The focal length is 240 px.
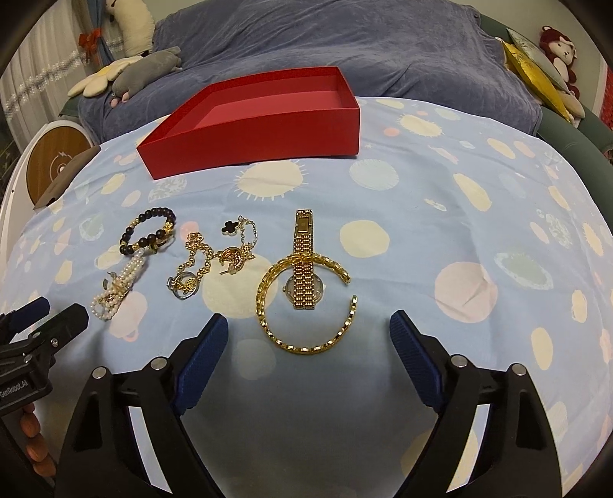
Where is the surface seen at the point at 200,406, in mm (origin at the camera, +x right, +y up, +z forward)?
(-58, -86, 98)

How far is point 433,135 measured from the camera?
0.248 metres

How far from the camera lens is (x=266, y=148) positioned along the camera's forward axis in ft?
0.664

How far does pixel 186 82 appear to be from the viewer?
2.192 feet

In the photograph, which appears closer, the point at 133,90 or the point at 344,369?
the point at 344,369

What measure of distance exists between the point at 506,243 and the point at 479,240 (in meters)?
0.034

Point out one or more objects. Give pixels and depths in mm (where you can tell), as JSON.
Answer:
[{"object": "pearl bracelet", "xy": [119, 287]}, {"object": "open red box", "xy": [261, 130], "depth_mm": 186}, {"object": "gold bangle", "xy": [307, 349]}, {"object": "ring", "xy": [176, 291]}, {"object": "gold watch", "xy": [305, 276], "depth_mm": 140}, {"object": "dark bead bracelet", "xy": [130, 230]}]

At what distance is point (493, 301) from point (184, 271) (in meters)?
0.215

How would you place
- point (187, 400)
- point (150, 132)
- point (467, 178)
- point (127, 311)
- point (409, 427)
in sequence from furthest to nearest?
1. point (150, 132)
2. point (467, 178)
3. point (127, 311)
4. point (409, 427)
5. point (187, 400)

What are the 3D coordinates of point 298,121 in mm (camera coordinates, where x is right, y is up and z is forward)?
(-7, 107, 178)

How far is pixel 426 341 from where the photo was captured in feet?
0.266

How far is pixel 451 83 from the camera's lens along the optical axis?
0.559m

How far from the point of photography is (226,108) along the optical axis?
0.344 metres

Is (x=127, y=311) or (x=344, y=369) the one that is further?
(x=127, y=311)

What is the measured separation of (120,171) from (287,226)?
0.989ft

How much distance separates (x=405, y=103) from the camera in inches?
12.62

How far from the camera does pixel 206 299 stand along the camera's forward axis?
0.138 meters

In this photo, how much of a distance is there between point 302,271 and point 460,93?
0.901 metres
